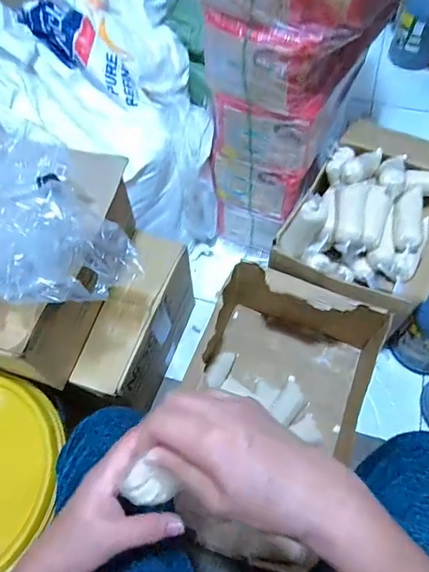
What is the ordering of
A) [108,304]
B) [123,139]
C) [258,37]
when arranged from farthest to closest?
[123,139]
[108,304]
[258,37]

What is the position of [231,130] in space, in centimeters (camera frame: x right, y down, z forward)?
(3.1, -29.3, 80.5)

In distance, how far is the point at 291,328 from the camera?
3.142ft

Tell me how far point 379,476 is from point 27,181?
21.73 inches

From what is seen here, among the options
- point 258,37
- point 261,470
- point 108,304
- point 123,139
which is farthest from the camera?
point 123,139

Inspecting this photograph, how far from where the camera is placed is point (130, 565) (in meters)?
0.45

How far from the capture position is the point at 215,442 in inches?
9.56

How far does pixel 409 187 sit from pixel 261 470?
741 millimetres

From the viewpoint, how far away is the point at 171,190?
895mm

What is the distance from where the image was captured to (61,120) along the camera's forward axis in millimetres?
818

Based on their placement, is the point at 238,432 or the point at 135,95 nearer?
the point at 238,432

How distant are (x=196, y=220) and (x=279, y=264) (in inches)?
10.68

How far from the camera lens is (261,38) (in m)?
0.64

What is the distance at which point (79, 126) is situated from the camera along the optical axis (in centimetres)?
83.3

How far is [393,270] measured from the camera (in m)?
0.77

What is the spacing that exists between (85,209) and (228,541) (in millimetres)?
543

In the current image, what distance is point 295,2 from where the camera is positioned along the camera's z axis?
1.976 feet

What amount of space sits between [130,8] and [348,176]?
662 millimetres

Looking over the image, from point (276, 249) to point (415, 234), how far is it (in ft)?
0.81

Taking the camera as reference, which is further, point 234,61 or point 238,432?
point 234,61

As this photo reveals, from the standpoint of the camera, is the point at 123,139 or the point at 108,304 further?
the point at 123,139

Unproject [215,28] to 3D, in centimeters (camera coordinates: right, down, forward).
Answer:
(0.2, -41.1, 68.0)

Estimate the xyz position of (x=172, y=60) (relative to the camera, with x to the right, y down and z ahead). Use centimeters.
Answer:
(-9.9, -53.7, 101.7)
